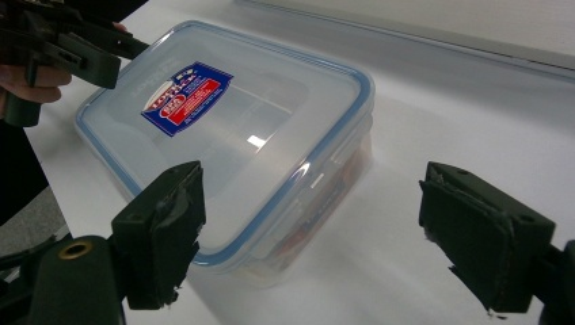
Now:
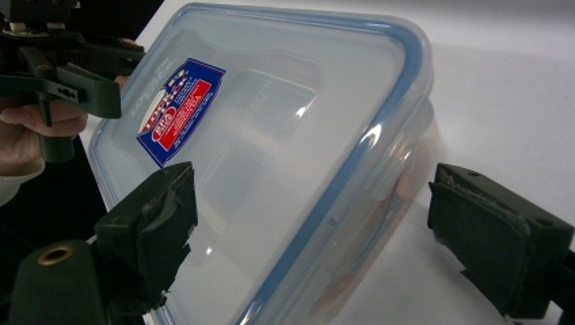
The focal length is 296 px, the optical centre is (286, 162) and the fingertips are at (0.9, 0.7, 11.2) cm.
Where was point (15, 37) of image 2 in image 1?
[25, 2]
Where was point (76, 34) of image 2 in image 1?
[76, 12]
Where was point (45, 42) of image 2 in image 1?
[49, 13]
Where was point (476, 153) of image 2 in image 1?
[391, 165]
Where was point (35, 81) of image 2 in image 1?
[36, 42]
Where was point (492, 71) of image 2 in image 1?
[406, 115]
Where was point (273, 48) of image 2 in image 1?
[271, 67]
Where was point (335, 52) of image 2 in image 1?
[317, 79]
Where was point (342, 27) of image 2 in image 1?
[322, 65]
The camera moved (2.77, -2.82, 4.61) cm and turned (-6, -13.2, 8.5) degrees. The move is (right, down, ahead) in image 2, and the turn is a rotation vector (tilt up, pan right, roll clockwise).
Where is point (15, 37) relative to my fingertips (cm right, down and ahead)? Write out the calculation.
Match in image 1: (25, 2)
Lens distortion: small
With the camera's turn undone = (25, 2) rotated by (6, 13.2, -8.5) degrees = (98, 22)
Shift in x = 98 - 15 = 83 px
Pixels from centre = 98 - 286 = -188 px
Depth = (focal length * move right - pixels from centre * move ahead) / shift = (296 * 2.77 - (-188) * 4.61) / 83 = (819.92 - (-866.68)) / 83 = 1686.6 / 83 = 20.3 cm
Right of the camera = (x - centre x) * depth / focal length = (15 - 286) * 20.3 / 296 = -18.6 cm
Down from the camera = (y - centre y) * depth / focal length = (37 - 162) * 20.3 / 296 = -8.6 cm
Offset = (right, down, depth) - fingertips = (-18.6, -8.6, 20.3) - (0.9, 0.7, 11.2) = (-19.5, -9.3, 9.1) cm
Is that point where the fingertips would close? no
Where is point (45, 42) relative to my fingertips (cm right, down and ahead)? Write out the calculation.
Match in image 1: (49, 13)
Lens distortion: small
With the camera's turn undone = (49, 13) rotated by (6, 13.2, -8.5) degrees = (118, 27)
Shift in x = 118 - 45 = 73 px
Pixels from centre = 118 - 286 = -168 px
Depth = (focal length * move right - pixels from centre * move ahead) / shift = (296 * 2.77 - (-168) * 4.61) / 73 = (819.92 - (-774.48)) / 73 = 1594.4 / 73 = 21.8 cm
Right of the camera ~ -18.0 cm
Down from the camera ~ -8.9 cm
Offset = (right, down, depth) - fingertips = (-18.0, -8.9, 21.8) - (0.9, 0.7, 11.2) = (-18.9, -9.6, 10.6) cm
Is that point where the fingertips would close? no
